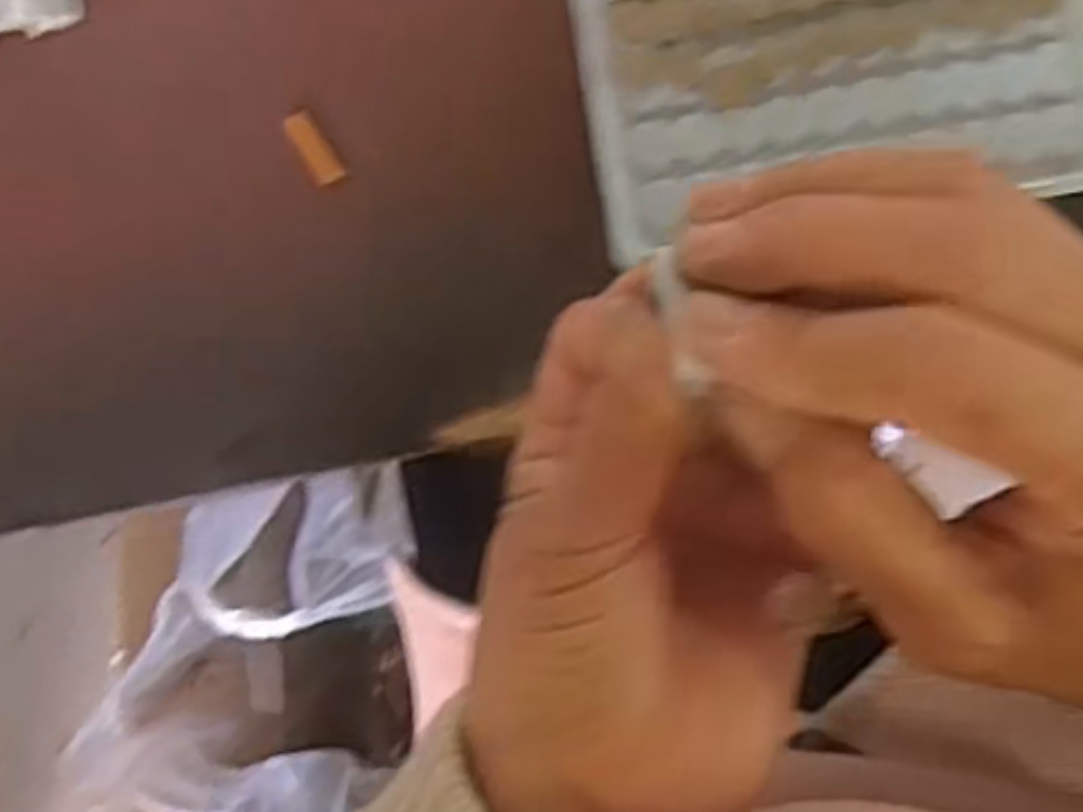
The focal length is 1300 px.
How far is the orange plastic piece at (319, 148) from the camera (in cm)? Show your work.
Opposite edges: (291, 113), (336, 185)
True size ≈ 2.4 cm
Size in the image = sqrt((336 - 291)^2 + (185 - 113)^2) = 85 px
Depth = focal length * true size / size in the image = 1300 * 2.4 / 85 = 36.7 cm
